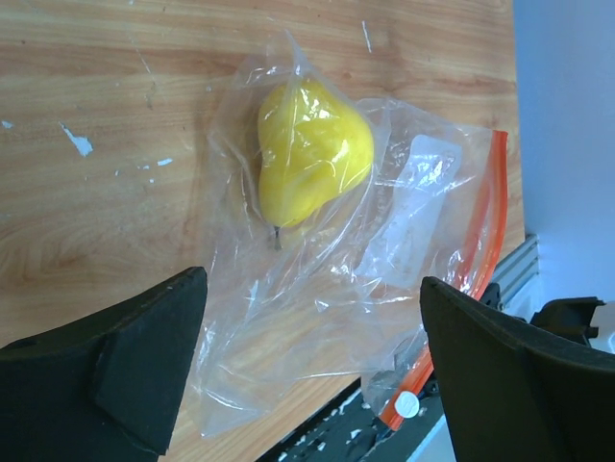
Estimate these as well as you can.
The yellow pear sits 21.1cm from the camera.
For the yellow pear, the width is 6.8cm.
